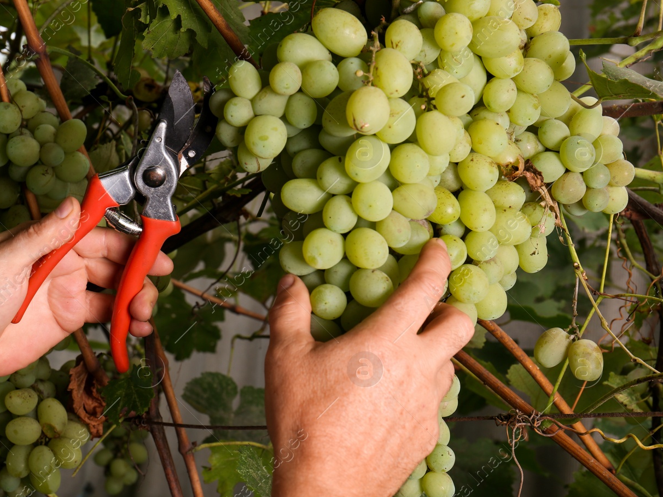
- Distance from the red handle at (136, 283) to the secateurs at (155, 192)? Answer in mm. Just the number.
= 79
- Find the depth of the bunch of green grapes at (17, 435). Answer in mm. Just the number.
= 641
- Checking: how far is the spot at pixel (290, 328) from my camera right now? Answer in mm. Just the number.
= 459
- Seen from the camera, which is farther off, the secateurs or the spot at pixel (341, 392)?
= secateurs
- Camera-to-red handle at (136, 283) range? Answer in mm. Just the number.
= 554
